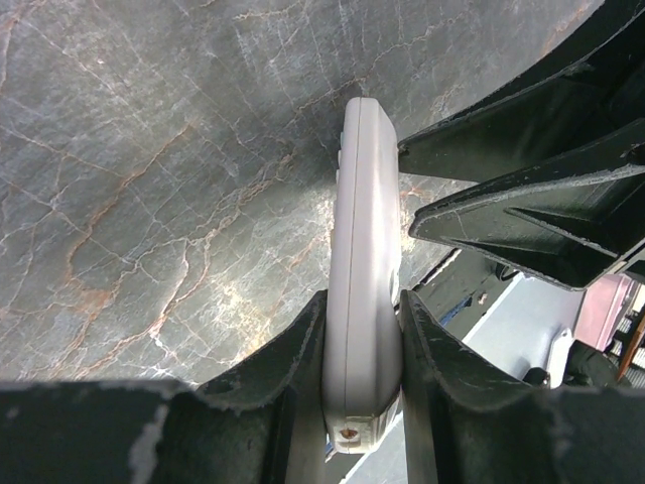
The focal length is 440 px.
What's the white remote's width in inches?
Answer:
roughly 0.8 inches
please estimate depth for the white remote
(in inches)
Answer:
roughly 4.2 inches
